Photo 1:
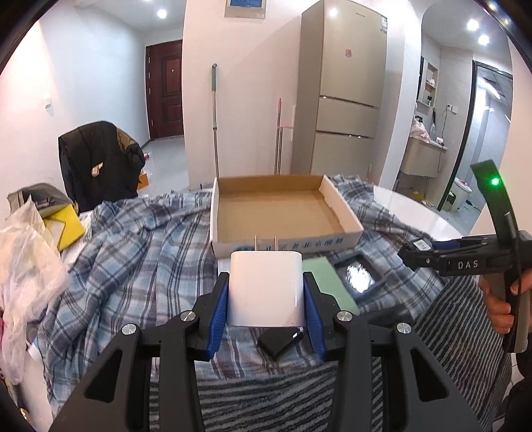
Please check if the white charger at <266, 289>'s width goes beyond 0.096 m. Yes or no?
no
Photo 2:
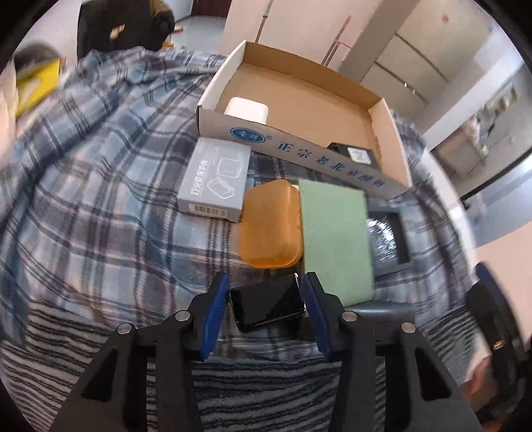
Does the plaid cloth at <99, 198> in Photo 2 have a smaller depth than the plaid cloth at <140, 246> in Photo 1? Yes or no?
yes
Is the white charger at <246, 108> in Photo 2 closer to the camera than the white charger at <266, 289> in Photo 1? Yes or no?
no
